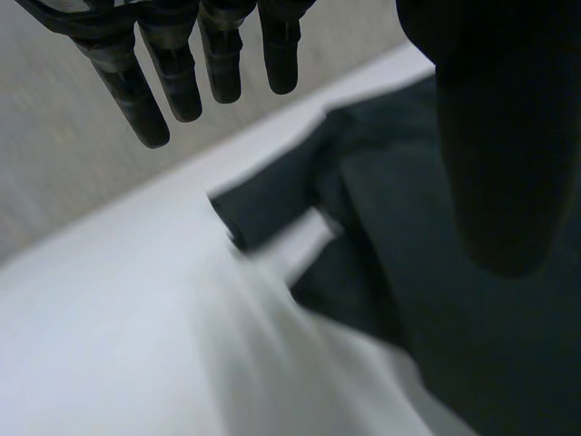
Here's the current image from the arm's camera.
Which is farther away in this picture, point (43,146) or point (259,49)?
point (259,49)
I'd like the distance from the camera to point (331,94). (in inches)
around 29.5 inches
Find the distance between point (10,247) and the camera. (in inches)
around 25.5 inches
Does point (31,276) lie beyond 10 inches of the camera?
yes
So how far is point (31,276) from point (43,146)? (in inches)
around 8.9 inches
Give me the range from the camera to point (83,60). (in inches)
around 23.4 inches
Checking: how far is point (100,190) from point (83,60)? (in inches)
around 9.0 inches
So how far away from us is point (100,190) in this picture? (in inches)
around 26.7 inches
